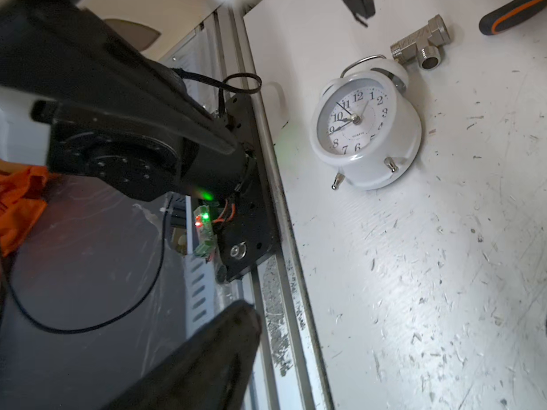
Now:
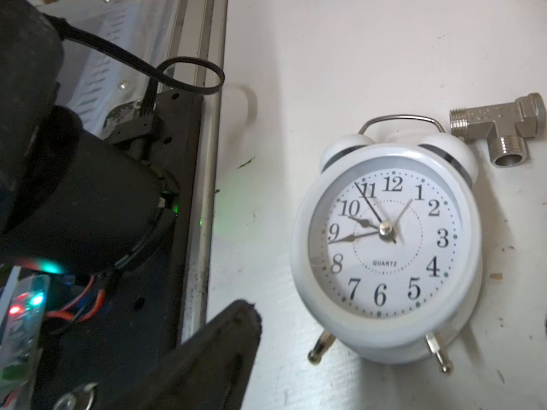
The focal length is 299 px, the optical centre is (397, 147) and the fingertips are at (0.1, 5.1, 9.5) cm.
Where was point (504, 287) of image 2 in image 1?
[436, 135]
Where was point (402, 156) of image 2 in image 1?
[357, 79]
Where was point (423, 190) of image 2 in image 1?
[373, 94]
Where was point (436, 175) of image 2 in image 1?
[376, 82]
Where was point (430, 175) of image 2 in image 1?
[375, 84]
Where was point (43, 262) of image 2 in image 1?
[203, 192]
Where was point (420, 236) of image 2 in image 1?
[374, 116]
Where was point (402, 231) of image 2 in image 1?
[365, 117]
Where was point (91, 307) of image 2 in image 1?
[231, 213]
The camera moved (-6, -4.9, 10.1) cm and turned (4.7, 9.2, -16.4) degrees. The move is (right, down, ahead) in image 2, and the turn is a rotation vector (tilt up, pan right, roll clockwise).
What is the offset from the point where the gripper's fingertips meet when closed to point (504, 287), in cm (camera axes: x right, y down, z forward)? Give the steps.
In image 1: (436, 135)
Lens distortion: small, but non-square pixels can throw off triangulation
Depth: about 14.6 cm
Right of the camera: about 5.2 cm
Down from the camera: about 6.4 cm
Offset = (right, down, depth) - fingertips = (5.2, 6.4, 14.6) - (0.1, 5.1, 9.5) = (5.1, 1.3, 5.1) cm
Would closing now pinch that exact spot? no
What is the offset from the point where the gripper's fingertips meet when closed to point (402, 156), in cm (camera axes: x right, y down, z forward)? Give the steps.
In image 1: (357, 79)
Lens distortion: small
Corrected for the turn = (357, 79) rotated by (-4.7, -9.2, 16.4) degrees = (326, 87)
Disparity in x = 326 - 402 = -76 px
Pixels from centre = 326 - 397 = -71 px
Depth = (focal length * move right - pixels from centre * move ahead) / disparity = (299 * (-6) - (-71) * 10.1) / (-76) = (-1794 - (-717.1)) / (-76) = -1076.9 / (-76) = 14.2 cm
Right of the camera = (x - centre x) * depth / focal length = (402 - 397) * 14.2 / 299 = 0.2 cm
Down from the camera = (y - centre y) * depth / focal length = (156 - 147) * 14.2 / 299 = 0.4 cm
Offset = (right, down, depth) - fingertips = (0.2, 0.4, 14.2) - (0.1, 5.1, 9.5) = (0.1, -4.7, 4.7) cm
Would closing now pinch that exact spot? no
